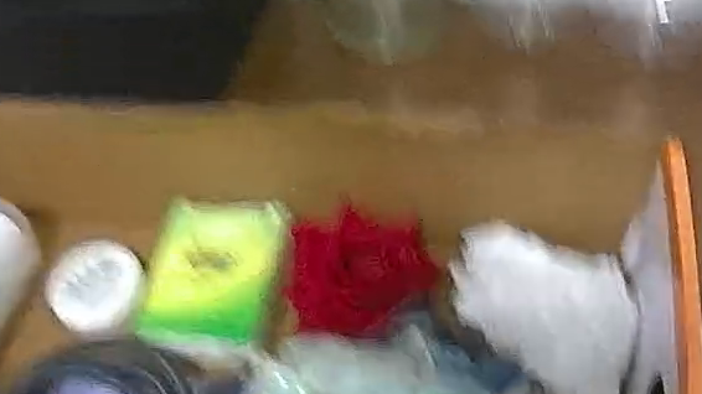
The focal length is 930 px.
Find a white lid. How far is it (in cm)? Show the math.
Pixel: (93, 289)
Edge pixels: (61, 322), (131, 252)
Apparent size = sqrt((131 - 61)**2 + (322 - 252)**2) = 99 px
Physical size ~ 4.1 cm
Depth = focal length * physical size / apparent size = 930 * 4.1 / 99 = 38.5 cm
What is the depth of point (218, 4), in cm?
41.9
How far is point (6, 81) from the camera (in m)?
0.457
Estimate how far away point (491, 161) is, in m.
0.332
